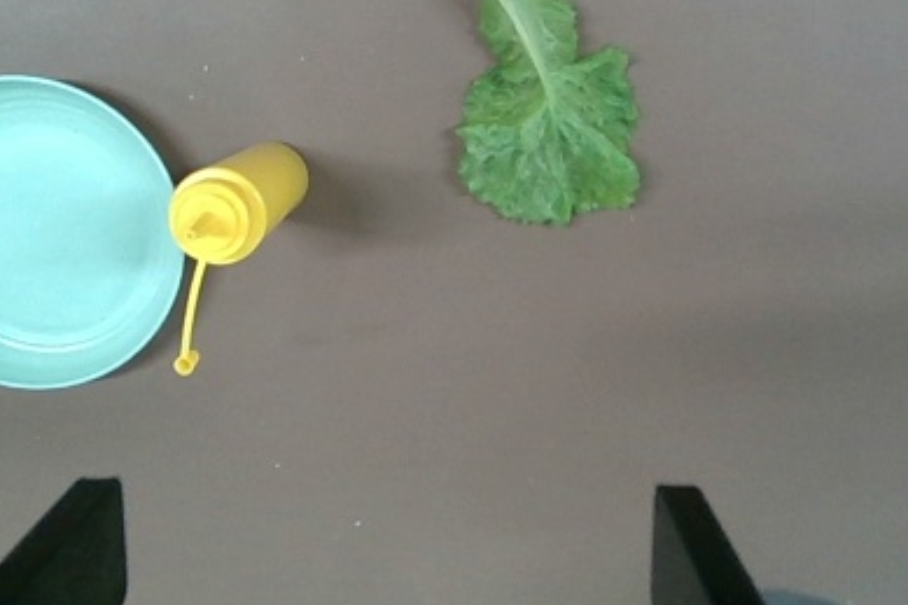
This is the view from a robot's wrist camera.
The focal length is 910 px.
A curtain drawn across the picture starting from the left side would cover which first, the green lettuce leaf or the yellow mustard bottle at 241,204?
the yellow mustard bottle

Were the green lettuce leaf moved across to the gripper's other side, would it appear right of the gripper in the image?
no

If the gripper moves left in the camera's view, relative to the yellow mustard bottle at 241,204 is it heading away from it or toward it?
toward it

